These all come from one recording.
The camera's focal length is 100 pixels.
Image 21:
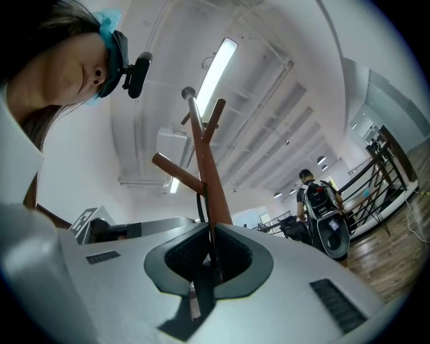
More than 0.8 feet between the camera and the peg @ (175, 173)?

no

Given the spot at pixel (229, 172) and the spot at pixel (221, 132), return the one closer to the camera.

spot at pixel (221, 132)

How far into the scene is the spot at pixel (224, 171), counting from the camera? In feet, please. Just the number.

13.5

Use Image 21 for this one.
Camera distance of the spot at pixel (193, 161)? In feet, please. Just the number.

10.1

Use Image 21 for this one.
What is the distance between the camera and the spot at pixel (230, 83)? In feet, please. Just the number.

5.2

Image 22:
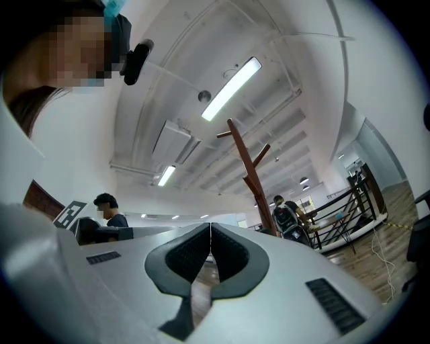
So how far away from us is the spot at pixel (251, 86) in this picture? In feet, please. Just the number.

5.4

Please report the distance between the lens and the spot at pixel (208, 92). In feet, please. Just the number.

4.1

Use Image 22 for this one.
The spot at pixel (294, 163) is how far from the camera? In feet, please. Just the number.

13.7

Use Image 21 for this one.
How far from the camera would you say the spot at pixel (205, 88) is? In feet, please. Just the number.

3.9

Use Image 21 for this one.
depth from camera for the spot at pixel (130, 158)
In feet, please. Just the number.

6.6

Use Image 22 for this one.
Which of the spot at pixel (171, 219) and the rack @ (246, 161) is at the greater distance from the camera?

spot at pixel (171, 219)

